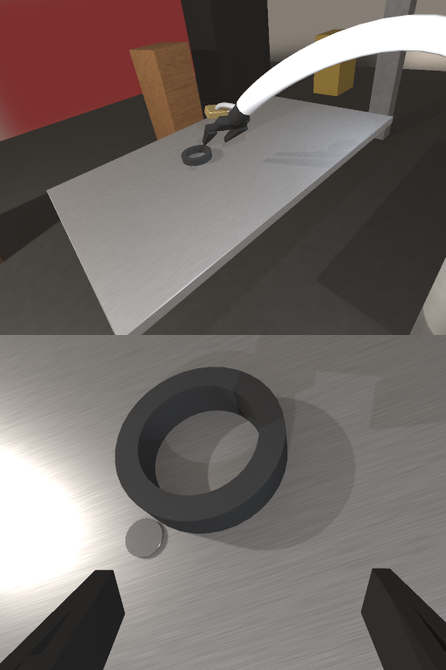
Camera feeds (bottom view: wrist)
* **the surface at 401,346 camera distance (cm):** 20.7
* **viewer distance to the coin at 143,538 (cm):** 19.8
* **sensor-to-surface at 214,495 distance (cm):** 17.2
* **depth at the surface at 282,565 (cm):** 17.2
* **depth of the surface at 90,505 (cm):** 22.0
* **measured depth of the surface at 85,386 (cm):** 26.6
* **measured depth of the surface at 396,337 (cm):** 21.1
